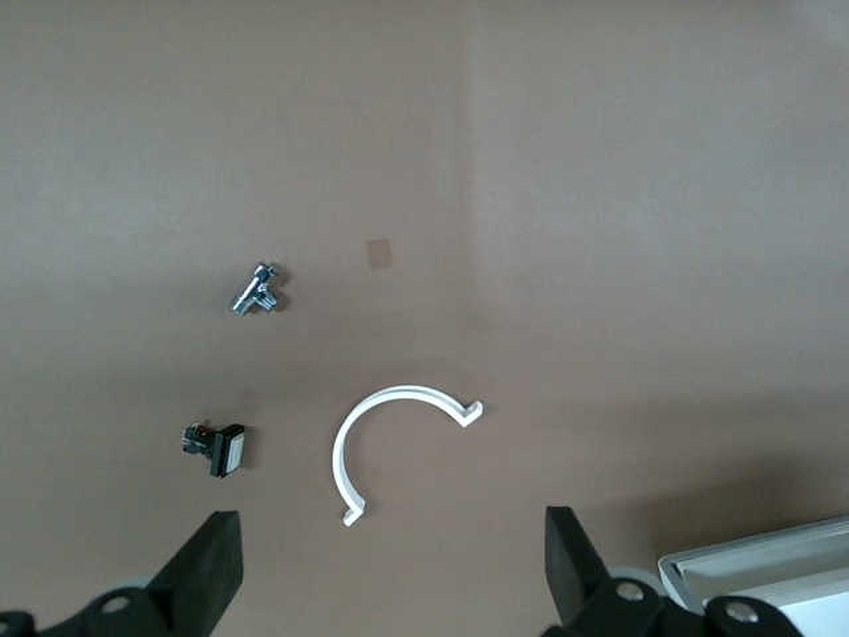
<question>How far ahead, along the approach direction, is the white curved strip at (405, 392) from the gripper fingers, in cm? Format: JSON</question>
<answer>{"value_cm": 38.3}</answer>
